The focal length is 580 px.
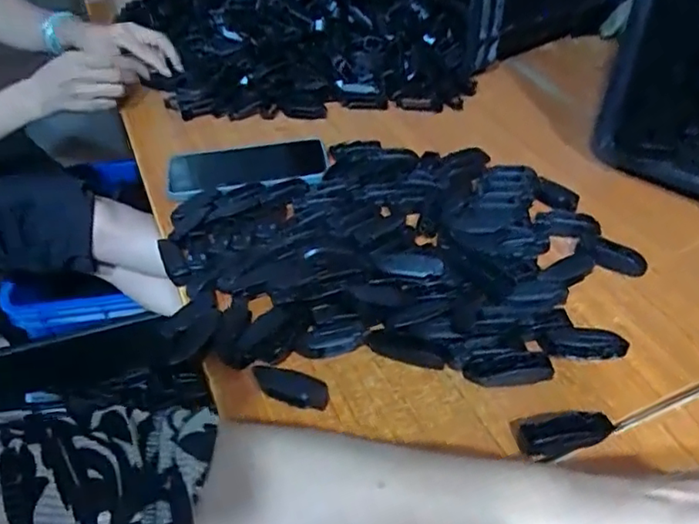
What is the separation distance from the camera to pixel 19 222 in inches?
29.69

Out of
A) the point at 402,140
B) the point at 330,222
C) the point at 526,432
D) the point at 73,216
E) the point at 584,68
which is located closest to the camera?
the point at 526,432

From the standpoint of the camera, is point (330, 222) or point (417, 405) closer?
point (417, 405)

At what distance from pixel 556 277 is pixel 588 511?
24.7 cm

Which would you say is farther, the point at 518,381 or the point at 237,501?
the point at 518,381

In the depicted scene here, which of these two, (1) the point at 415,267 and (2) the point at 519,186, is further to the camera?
(2) the point at 519,186

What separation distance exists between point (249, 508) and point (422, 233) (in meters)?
0.31

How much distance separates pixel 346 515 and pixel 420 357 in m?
0.17

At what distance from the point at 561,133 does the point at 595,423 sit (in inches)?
15.74

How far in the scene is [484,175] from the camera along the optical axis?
1.890 ft

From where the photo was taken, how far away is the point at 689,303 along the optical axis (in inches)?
18.42

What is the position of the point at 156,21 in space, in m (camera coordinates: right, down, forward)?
(-0.300, -0.374, 0.907)

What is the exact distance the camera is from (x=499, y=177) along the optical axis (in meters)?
0.57

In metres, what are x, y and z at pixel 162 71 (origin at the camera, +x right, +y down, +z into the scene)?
(-0.238, -0.244, 0.744)

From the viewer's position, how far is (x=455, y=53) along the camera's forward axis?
0.77 metres

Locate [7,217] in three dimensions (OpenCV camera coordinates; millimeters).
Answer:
(-439, -57, 747)

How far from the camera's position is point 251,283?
477mm

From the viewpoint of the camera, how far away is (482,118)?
69.8cm

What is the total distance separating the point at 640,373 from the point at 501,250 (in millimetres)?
138

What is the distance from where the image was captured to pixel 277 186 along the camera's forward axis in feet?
1.89

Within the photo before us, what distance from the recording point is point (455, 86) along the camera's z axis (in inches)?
30.39

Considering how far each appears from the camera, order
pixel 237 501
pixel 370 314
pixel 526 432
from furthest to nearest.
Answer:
pixel 370 314, pixel 526 432, pixel 237 501

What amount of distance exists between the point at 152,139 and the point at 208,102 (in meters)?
0.09
